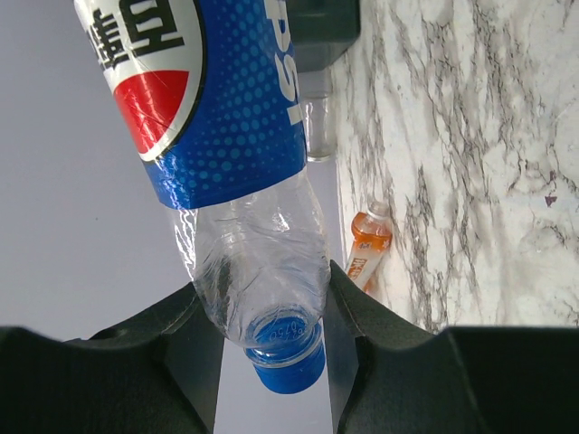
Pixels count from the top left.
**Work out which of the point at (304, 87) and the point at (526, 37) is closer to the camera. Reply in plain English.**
That would be the point at (526, 37).

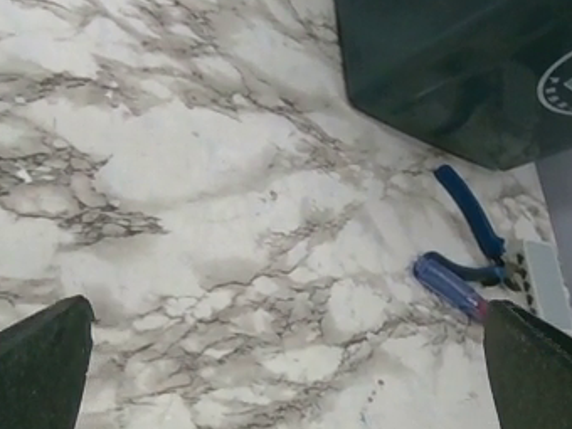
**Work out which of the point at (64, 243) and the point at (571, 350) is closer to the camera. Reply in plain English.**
That would be the point at (571, 350).

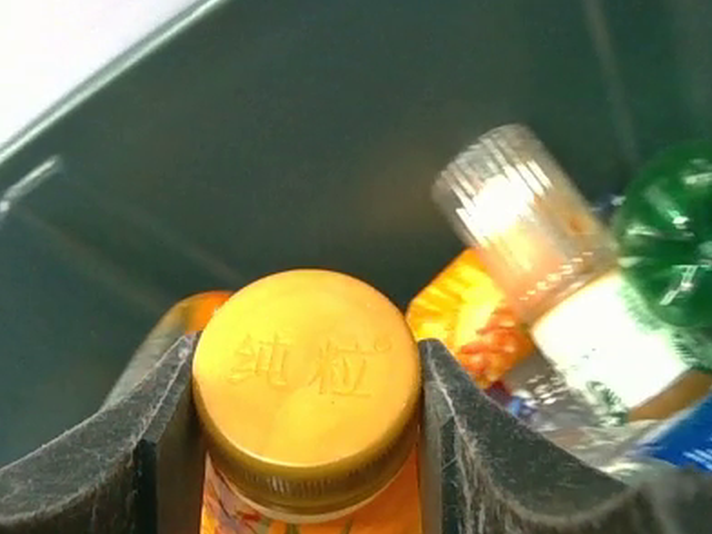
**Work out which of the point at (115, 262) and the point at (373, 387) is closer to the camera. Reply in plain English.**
That would be the point at (373, 387).

